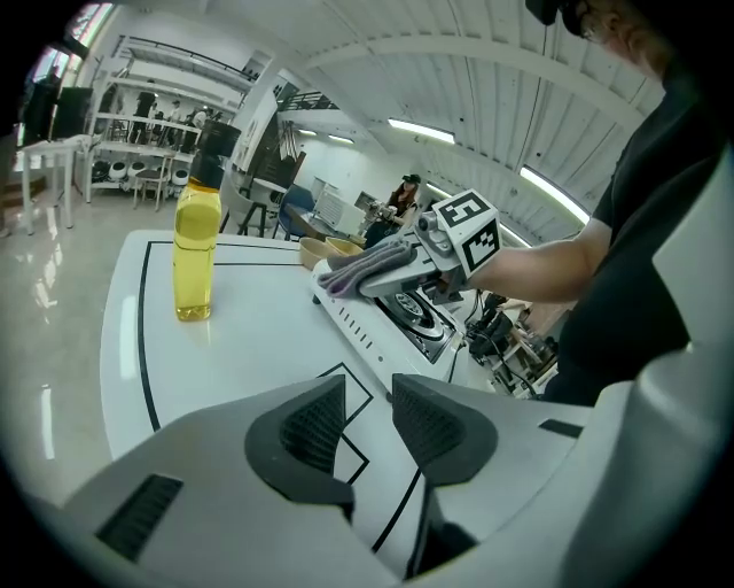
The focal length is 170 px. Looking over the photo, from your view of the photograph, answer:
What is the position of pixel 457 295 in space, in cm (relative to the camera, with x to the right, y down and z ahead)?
(14.7, 0.7, 26.7)

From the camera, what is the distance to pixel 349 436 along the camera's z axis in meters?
0.165

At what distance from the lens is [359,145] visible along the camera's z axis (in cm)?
467.0

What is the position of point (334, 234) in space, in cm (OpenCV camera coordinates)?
(-28.0, -47.8, 140.2)

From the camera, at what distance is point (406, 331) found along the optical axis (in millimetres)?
268

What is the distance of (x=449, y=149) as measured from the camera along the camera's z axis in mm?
2628

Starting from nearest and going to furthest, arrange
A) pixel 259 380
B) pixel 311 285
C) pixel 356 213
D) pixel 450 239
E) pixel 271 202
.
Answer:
pixel 259 380 → pixel 450 239 → pixel 311 285 → pixel 356 213 → pixel 271 202

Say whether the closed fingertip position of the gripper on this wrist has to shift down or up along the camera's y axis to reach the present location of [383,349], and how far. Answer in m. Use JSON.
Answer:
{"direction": "down", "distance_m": 0.027}

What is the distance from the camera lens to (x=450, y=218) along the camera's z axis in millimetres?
193

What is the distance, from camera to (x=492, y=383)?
231.1 cm

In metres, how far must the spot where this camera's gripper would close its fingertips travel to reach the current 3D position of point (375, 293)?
0.129

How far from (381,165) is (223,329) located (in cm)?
588.5

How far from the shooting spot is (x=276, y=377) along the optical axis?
18.0 cm

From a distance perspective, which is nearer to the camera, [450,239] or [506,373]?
[450,239]

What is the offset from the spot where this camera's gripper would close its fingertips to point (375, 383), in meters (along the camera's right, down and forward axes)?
(0.004, 0.090, 0.143)

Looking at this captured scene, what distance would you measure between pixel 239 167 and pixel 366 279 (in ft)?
21.331

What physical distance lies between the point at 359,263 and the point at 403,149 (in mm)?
5752

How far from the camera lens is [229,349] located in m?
0.170

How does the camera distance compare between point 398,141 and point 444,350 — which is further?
point 398,141

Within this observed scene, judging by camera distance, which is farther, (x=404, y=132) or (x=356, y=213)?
(x=404, y=132)

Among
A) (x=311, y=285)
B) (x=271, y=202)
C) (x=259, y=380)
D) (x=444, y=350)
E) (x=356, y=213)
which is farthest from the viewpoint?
(x=271, y=202)

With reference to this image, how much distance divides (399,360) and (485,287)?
0.569 ft

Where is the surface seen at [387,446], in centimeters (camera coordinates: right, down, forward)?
(2.4, 19.2, 17.3)

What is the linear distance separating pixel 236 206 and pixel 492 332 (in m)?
4.152

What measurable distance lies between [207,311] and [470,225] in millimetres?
323

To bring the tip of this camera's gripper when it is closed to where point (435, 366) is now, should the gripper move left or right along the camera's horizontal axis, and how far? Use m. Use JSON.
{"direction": "right", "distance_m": 0.087}

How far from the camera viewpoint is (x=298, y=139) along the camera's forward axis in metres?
5.437
